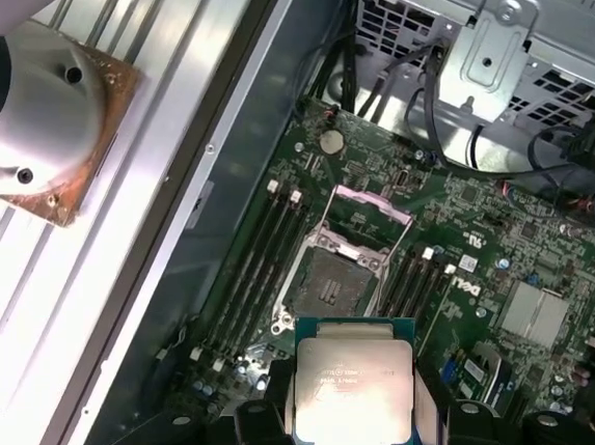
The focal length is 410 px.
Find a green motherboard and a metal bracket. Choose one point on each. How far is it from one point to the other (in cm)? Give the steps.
Green motherboard: pixel (358, 227), depth ≈ 34.4 cm
Metal bracket: pixel (488, 58), depth ≈ 26.8 cm
Gap across the image ≈ 13.9 cm
Depth gap = 34.4 - 26.8 = 7.6 cm
Total distance = √(gap across the image² + depth gap²) = √(13.9² + 7.6²) = 15.8 cm
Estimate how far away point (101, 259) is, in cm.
36.7
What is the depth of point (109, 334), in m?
0.193
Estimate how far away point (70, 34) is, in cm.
37.9
